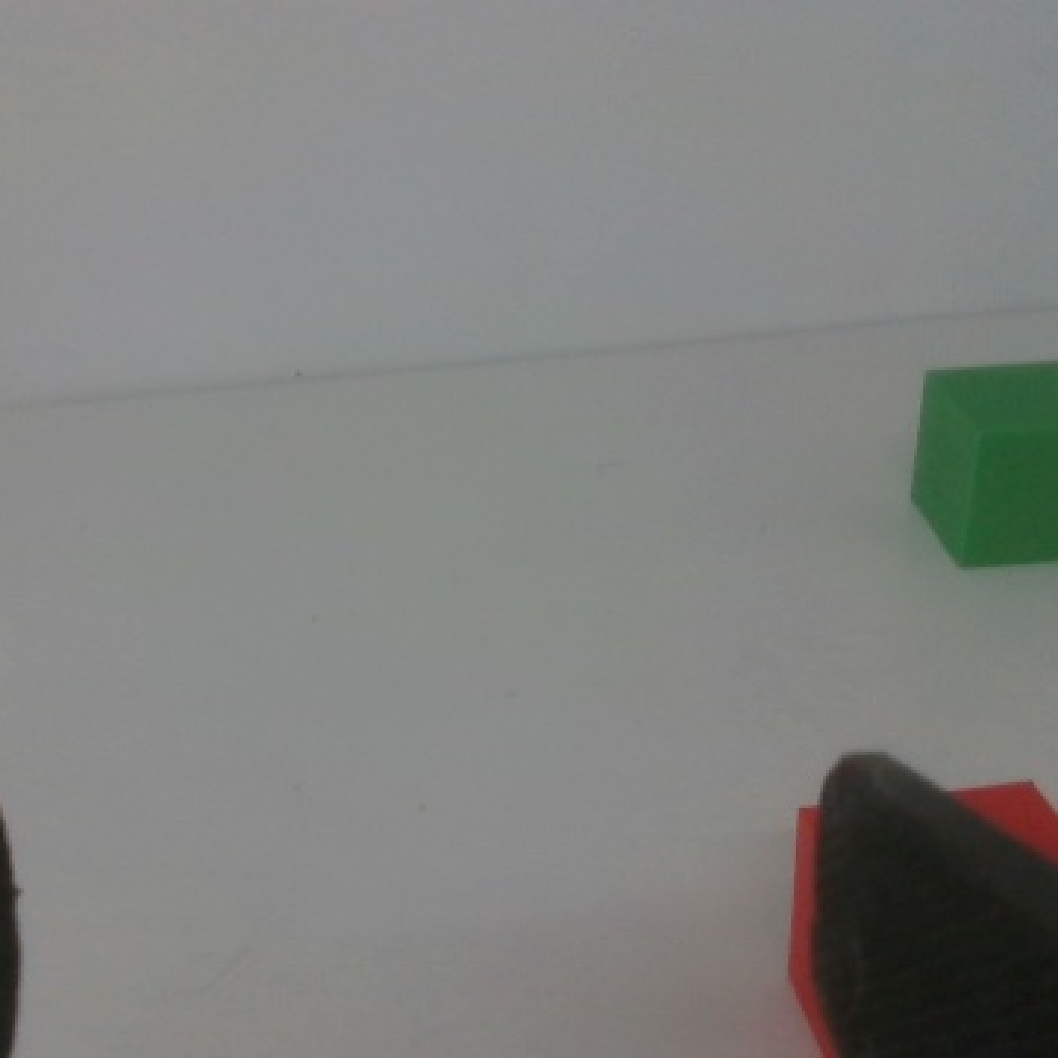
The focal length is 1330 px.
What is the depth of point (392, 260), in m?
0.619
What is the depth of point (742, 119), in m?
0.601
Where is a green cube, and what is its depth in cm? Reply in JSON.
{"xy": [1027, 465], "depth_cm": 43.5}
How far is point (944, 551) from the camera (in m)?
0.467
